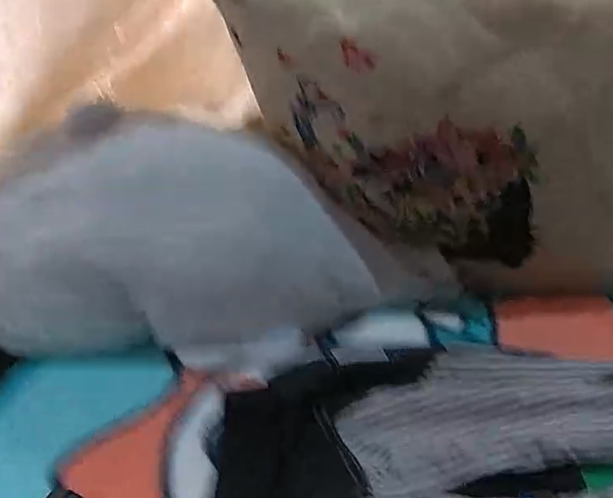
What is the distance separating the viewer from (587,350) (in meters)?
0.362

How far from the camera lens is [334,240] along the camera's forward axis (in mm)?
399

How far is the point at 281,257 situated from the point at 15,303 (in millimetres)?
238

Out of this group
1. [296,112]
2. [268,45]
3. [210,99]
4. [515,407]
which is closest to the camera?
[515,407]

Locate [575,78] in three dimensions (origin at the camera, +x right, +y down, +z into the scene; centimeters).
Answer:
(18.7, -12.9, 30.4)

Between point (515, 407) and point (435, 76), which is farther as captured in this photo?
point (435, 76)

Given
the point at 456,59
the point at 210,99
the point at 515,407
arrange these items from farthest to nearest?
the point at 210,99 > the point at 456,59 > the point at 515,407

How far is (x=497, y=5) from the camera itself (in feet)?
0.975

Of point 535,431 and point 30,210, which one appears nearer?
point 535,431

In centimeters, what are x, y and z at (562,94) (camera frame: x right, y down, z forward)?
(17.7, -11.7, 31.1)

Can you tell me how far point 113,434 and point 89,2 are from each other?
35.4cm

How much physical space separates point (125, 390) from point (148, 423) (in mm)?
52

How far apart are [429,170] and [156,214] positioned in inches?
8.05

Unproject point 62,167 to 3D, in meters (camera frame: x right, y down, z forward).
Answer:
(-0.197, -0.074, 0.374)

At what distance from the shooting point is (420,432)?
287mm

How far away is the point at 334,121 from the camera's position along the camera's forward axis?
368 millimetres

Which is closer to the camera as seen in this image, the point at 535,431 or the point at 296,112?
the point at 535,431

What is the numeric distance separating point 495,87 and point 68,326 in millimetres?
385

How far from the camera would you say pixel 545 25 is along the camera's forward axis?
0.294 meters

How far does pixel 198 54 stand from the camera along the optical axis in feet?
1.544

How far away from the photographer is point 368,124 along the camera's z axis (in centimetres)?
35.8

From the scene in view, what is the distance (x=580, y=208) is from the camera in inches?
14.25

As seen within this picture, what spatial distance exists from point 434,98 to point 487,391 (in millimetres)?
203
